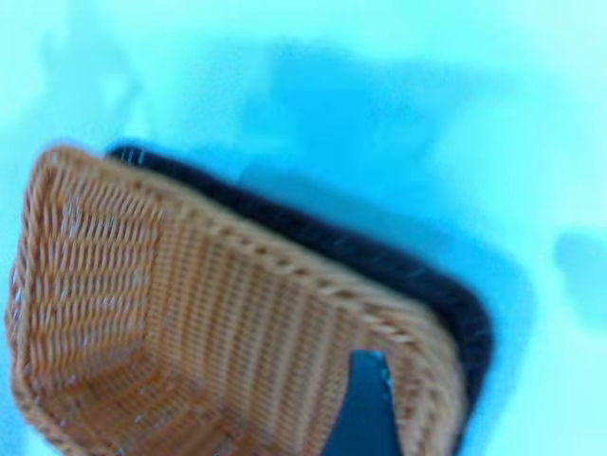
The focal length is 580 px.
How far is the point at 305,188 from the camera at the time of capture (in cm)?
40.4
